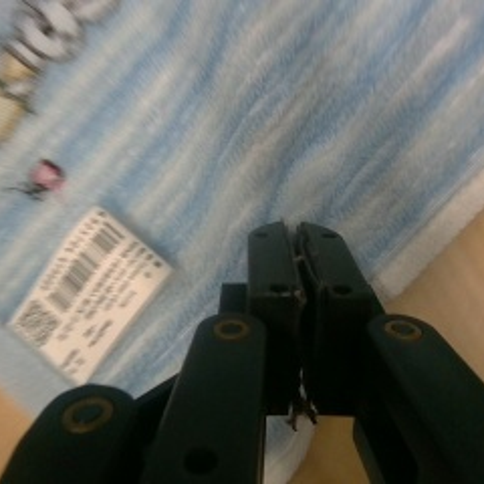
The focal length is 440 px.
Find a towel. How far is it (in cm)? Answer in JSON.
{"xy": [275, 99], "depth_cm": 11.1}
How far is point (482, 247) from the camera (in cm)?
12.8
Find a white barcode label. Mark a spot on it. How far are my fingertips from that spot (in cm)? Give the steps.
Where the fingertips would meet: pixel (281, 275), depth: about 11.2 cm
White barcode label: pixel (87, 293), depth: about 10.8 cm
Ahead = object depth - fingertip depth = 10.8 - 11.2 = -0.4 cm
Right of the fingertips: about -4.8 cm
Down from the fingertips: about 0.4 cm
Total distance = sqrt(ahead^2 + right^2 + down^2) = sqrt((-0.4)^2 + (-4.8)^2 + 0.4^2) = 4.8 cm
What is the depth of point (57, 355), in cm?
10.7
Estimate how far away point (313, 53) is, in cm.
11.0
